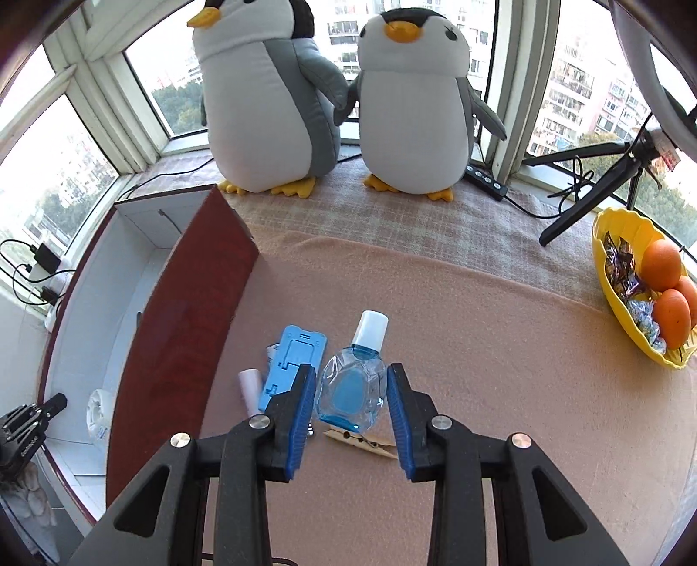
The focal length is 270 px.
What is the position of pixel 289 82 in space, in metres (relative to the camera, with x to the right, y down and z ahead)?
(-0.061, -0.221, 0.197)

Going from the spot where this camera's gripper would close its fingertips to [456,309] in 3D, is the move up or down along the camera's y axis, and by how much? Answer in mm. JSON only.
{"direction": "up", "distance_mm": 30}

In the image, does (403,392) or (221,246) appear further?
(221,246)

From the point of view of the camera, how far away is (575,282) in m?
0.22

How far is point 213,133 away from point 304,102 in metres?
0.12

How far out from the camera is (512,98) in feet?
0.62

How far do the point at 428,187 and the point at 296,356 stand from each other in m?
0.22

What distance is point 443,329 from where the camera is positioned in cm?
22.0

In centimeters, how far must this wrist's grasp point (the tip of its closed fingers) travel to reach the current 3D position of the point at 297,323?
11.9

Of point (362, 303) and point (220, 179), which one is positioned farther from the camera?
point (220, 179)

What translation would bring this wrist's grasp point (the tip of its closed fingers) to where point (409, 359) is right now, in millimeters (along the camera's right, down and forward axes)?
(47, 11, 83)

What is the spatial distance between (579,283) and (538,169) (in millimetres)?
173

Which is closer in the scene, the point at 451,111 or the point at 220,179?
the point at 451,111

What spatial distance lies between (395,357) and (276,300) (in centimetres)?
12.2

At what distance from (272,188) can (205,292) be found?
0.18 m

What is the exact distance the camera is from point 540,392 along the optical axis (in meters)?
0.18

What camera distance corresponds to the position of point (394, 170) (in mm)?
261

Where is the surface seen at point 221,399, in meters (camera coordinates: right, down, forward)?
(-0.117, 0.089, 0.213)

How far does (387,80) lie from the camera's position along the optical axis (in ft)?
0.58

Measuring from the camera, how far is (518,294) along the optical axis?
0.22 meters

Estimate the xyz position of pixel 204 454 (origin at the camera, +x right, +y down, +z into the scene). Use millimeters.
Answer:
(-44, 46, 63)

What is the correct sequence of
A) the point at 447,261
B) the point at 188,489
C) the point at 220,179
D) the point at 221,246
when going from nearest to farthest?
1. the point at 188,489
2. the point at 221,246
3. the point at 447,261
4. the point at 220,179

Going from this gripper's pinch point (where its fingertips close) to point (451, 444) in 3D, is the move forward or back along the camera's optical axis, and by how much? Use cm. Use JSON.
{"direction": "back", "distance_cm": 6.5}

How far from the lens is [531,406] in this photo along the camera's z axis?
0.589 ft

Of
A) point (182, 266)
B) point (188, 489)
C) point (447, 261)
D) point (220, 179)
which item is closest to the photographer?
point (188, 489)

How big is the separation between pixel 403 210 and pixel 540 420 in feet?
0.83

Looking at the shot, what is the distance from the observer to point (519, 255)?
0.800ft
